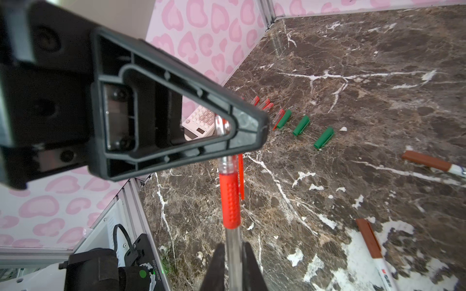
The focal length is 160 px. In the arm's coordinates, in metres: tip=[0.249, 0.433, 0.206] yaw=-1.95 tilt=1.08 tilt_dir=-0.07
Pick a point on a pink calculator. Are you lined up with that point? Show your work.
Pink calculator: at (199, 126)
Going straight down, the gripper lands at: (229, 239)
Offset right in the picture ≈ -0.203 m
Offset up in the picture ≈ 0.270 m
Picture right, in the arm's axes = (cos(yaw), sin(yaw)) = (cos(-1.95), sin(-1.95)) = (-0.370, -0.929)
Picture up, in the arm's axes = (-sin(yaw), cos(yaw)) = (0.929, -0.370)
Move = offset right × picture right + offset up × picture up = -0.203 × (-0.370, -0.929) + 0.270 × (0.929, -0.370) = (0.326, 0.089) m
Goal = tip + move = (0.249, 0.433) + (0.326, 0.089) = (0.575, 0.522) m
Distance to move = √(0.326² + 0.089²) = 0.338 m
Lined up (within 0.02 m)? 0.338 ≥ 0.02, so no
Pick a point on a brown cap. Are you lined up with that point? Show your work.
Brown cap: at (366, 230)
Going straight down, the gripper lands at: (229, 239)
Offset right in the picture ≈ 0.090 m
Offset up in the picture ≈ 0.012 m
Picture right, in the arm's axes = (cos(yaw), sin(yaw)) = (cos(-1.95), sin(-1.95)) = (-0.370, -0.929)
Picture up, in the arm's axes = (-sin(yaw), cos(yaw)) = (0.929, -0.370)
Move = offset right × picture right + offset up × picture up = 0.090 × (-0.370, -0.929) + 0.012 × (0.929, -0.370) = (-0.022, -0.088) m
Goal = tip + move = (0.249, 0.433) + (-0.022, -0.088) = (0.227, 0.345) m
Distance to move = √((-0.022)² + (-0.088)²) = 0.091 m
Lined up (within 0.02 m)? 0.091 ≥ 0.02, so no
